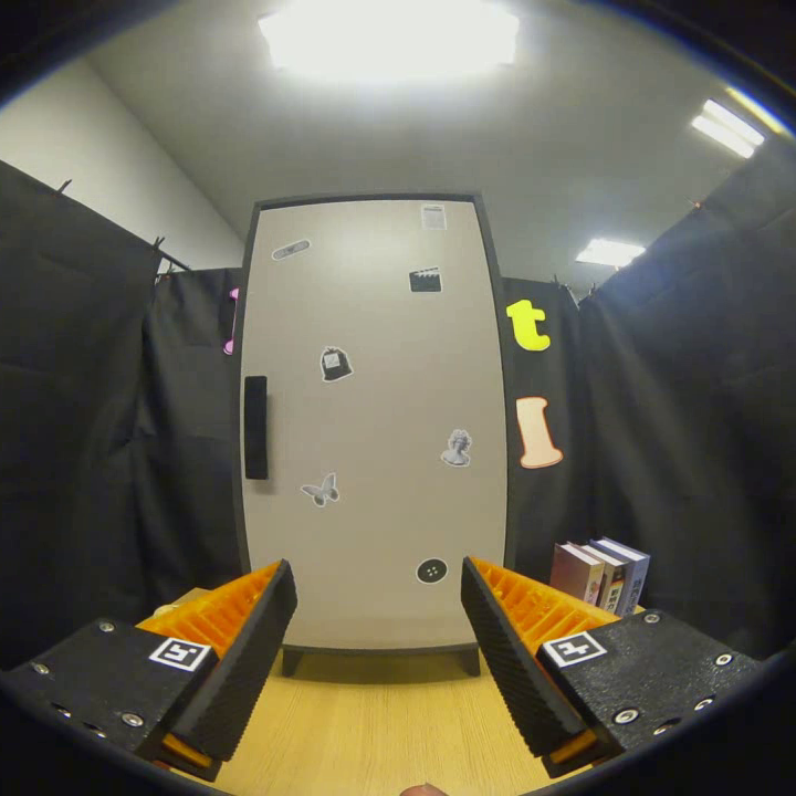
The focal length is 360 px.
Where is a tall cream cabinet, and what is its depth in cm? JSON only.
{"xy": [374, 425], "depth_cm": 46.2}
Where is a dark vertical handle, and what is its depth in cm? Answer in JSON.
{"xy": [254, 428], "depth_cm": 45.2}
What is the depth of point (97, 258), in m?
0.810
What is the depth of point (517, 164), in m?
1.644
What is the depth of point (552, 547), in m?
1.126
